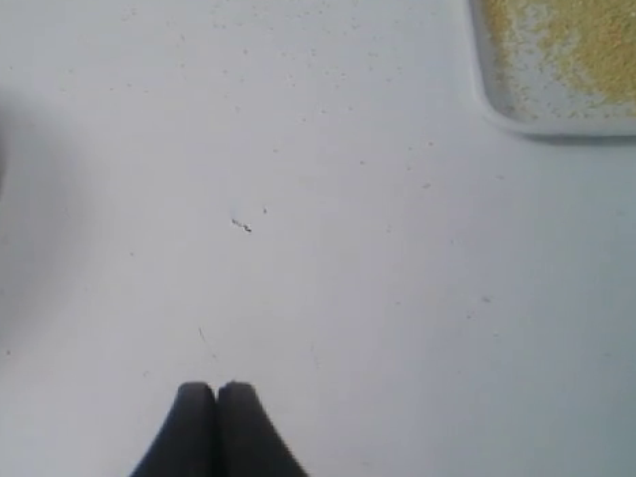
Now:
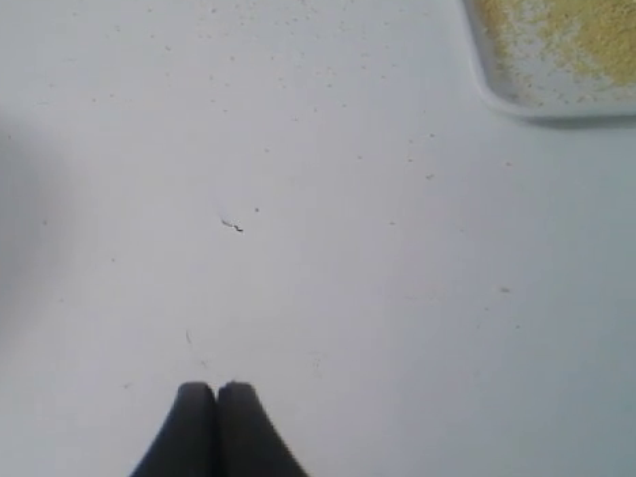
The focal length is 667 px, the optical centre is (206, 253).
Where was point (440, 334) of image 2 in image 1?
[426, 340]
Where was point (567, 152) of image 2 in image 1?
[554, 168]
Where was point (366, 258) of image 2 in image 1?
[363, 264]
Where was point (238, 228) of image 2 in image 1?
[247, 228]
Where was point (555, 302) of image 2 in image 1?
[529, 314]
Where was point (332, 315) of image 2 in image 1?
[330, 318]
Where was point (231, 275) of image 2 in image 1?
[240, 274]
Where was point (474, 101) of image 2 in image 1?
[473, 110]
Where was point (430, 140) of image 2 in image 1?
[428, 149]
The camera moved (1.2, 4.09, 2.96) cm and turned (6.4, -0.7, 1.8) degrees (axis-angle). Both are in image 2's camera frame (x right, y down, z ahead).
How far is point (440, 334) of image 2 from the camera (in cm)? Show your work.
In image 1: (426, 340)
Lens distortion: small
Without the rotation = (426, 340) rotated by (-6.4, 0.7, -1.8) degrees = (444, 410)
Parallax in y = 410 − 334 = 76 px
Pixels from centre = 410 − 253 = 157 px
Depth = (focal length × move down − pixels from centre × move ahead) ÷ parallax = (667 × 4.09 − 157 × 2.96) ÷ 76 = (2728.03 − 464.72) ÷ 76 = 2263.31 ÷ 76 = 29.8 cm
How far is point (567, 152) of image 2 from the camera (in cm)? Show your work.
In image 1: (554, 168)
Lens distortion: small
Without the rotation = (554, 168) rotated by (-6.4, 0.7, -1.8) degrees = (560, 232)
Parallax in y = 232 − 152 = 80 px
Pixels from centre = 232 − 253 = -21 px
Depth = (focal length × move down − pixels from centre × move ahead) ÷ parallax = (667 × 4.09 − (-21) × 2.96) ÷ 80 = (2728.03 − (-62.16)) ÷ 80 = 2790.19 ÷ 80 = 34.9 cm
